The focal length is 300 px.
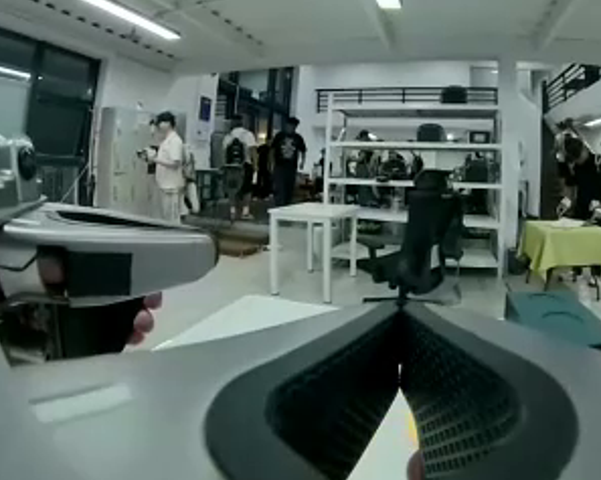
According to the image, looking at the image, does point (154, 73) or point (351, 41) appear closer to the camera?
point (351, 41)

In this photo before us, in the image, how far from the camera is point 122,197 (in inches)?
168.16

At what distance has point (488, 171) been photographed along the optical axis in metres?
2.73

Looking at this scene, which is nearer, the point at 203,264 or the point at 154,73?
the point at 203,264

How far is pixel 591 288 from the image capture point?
2.09 meters

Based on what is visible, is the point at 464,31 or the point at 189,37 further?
the point at 189,37

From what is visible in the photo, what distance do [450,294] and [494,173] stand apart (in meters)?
1.62

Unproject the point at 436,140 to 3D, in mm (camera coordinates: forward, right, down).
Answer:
(2873, 1395, -1022)

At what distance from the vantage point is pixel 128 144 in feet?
13.96

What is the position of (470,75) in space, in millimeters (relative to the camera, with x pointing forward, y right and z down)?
(4149, 2814, -2778)

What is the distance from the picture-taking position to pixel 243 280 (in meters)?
3.28

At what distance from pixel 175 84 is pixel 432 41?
4.41m

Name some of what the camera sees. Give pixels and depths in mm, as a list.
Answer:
- teal container (561, 321): 421 mm

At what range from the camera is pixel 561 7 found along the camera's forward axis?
153.7 centimetres

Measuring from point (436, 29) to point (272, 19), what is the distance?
2002 mm

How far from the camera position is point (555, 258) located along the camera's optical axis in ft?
6.28

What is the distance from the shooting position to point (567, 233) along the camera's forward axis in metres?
1.85

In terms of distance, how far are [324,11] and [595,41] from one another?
11.098 feet
